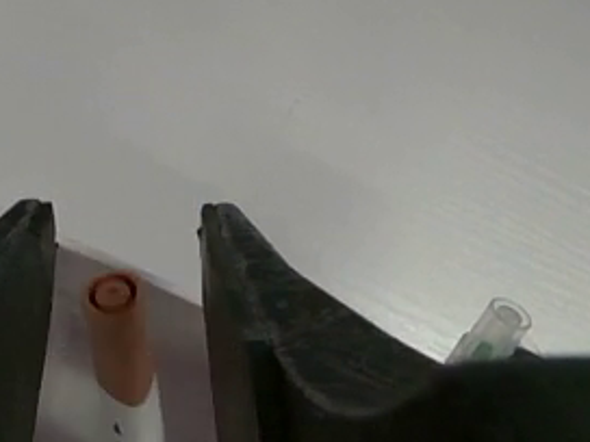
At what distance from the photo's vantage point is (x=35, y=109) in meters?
0.28

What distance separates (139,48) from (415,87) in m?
0.10

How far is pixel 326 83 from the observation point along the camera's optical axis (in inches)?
11.81

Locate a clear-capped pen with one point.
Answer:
(495, 332)

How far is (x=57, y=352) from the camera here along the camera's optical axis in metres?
0.26

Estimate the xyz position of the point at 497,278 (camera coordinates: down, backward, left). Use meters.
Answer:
(0.018, -0.293, -0.064)

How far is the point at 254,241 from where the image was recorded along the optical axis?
12.0cm

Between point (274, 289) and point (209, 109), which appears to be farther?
point (209, 109)

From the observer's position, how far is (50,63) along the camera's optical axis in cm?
28.3

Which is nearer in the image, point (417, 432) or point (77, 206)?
point (417, 432)

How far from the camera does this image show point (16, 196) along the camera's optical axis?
26.9cm

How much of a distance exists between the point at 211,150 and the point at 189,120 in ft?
0.04

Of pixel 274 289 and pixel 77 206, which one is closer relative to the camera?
pixel 274 289

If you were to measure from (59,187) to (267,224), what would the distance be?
70 millimetres

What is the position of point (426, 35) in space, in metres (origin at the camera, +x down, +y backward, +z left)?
(-0.067, -0.312, -0.047)

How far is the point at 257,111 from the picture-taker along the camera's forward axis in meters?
0.29

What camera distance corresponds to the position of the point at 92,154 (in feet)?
0.91

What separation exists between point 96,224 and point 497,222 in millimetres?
133

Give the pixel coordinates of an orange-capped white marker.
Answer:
(122, 341)
